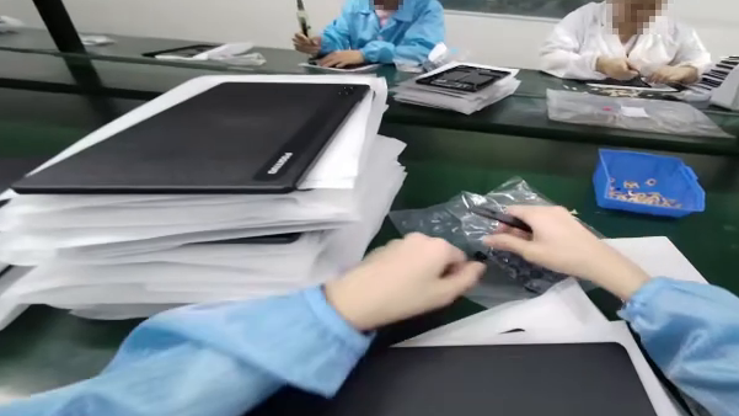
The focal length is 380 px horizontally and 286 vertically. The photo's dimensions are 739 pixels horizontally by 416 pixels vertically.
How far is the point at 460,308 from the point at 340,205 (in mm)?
149

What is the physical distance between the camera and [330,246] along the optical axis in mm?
335

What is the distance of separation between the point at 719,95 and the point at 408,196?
977mm

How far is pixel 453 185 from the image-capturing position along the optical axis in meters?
0.551

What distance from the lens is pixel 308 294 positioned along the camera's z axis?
0.846ft

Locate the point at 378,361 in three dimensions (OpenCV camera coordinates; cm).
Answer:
(1.1, 12.8, 28.7)

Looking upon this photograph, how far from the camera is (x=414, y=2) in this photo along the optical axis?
1252mm

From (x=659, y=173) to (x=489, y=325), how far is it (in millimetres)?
416

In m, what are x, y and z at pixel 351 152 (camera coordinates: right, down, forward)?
(-0.013, -0.057, 0.301)

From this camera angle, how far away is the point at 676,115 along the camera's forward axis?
0.736 m

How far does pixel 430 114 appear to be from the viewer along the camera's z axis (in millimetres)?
862

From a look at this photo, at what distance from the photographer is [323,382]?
0.232 metres

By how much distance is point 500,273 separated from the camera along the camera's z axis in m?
0.377

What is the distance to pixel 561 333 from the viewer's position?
0.909 feet

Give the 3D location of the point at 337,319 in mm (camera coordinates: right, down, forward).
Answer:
(-13, 78, 245)
